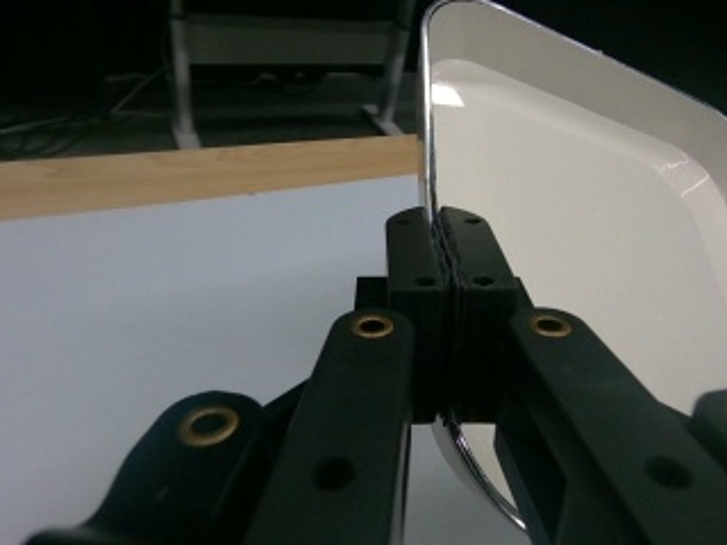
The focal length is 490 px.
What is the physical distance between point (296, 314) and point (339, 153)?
23.2 cm

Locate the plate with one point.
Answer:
(603, 228)

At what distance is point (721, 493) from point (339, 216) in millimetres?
318

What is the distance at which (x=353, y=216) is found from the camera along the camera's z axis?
13.99 inches

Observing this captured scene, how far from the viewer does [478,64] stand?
21.4 cm

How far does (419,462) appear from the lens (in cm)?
21.8

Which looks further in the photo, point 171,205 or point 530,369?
point 171,205

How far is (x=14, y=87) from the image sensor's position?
159.0 cm

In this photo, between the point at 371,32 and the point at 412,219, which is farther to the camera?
the point at 371,32

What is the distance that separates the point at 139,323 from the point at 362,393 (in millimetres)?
222

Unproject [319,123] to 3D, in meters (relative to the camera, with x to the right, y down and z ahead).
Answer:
(-0.171, -0.593, 1.986)

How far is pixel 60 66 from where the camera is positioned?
1611 millimetres

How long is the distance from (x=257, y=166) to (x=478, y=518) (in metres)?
0.321

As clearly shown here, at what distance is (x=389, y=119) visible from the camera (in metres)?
2.044

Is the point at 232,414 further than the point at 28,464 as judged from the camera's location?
No

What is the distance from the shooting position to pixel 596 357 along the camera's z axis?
6.6 centimetres

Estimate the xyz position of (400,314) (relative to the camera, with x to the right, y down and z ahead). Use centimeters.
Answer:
(0.6, 0.7, 7.9)

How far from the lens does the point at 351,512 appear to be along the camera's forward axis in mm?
48
